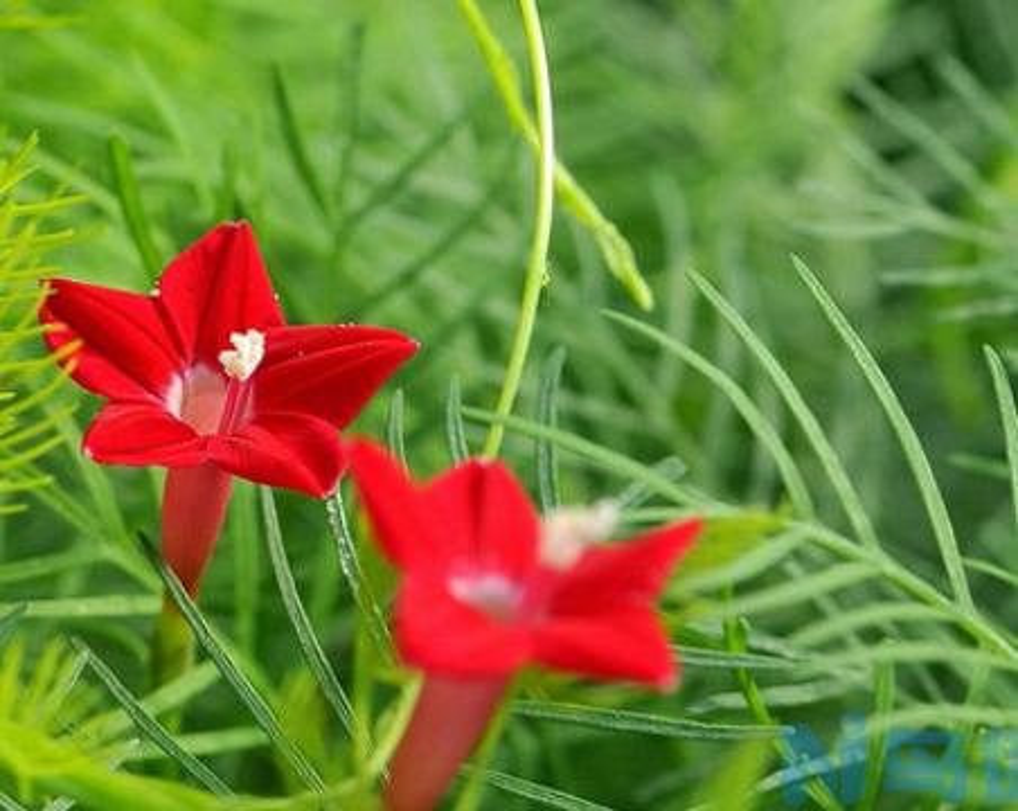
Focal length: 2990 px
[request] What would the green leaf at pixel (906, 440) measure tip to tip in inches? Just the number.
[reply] 1.0
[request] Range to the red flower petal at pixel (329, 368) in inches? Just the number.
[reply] 7.1
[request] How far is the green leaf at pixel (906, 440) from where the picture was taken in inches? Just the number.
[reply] 7.5
